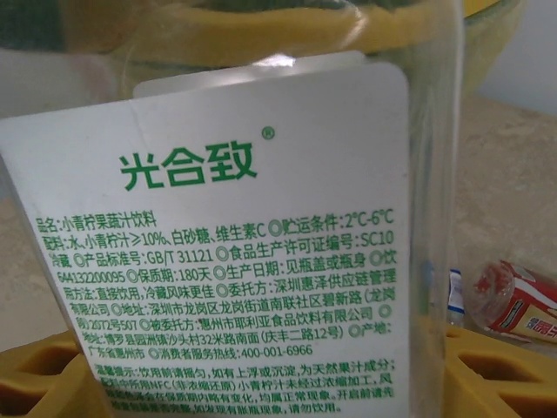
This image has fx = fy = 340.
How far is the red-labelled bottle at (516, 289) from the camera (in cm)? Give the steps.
True size ≈ 6.3 cm
Endpoints: (507, 335), (521, 265)
Size in pixels = √((521 − 507)² + (335 − 265)²) = 71 px
Depth = focal length × true size / size in pixels = 340 × 6.3 / 71 = 30.2 cm
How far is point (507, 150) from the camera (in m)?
0.465
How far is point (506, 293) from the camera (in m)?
0.286
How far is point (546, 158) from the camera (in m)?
0.449
